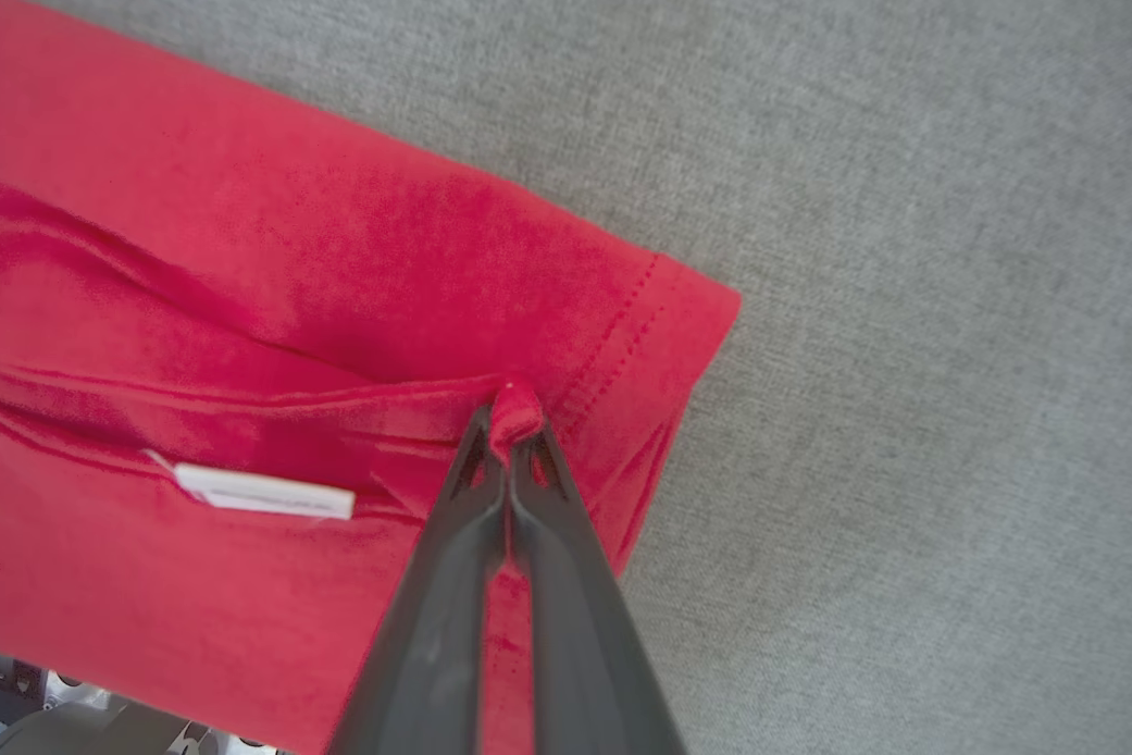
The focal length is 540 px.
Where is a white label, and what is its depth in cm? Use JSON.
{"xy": [265, 492], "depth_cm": 10.6}
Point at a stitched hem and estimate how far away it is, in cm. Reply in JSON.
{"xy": [635, 320], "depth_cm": 9.5}
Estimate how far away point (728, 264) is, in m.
0.10
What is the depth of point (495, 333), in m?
0.10
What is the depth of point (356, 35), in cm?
9.3
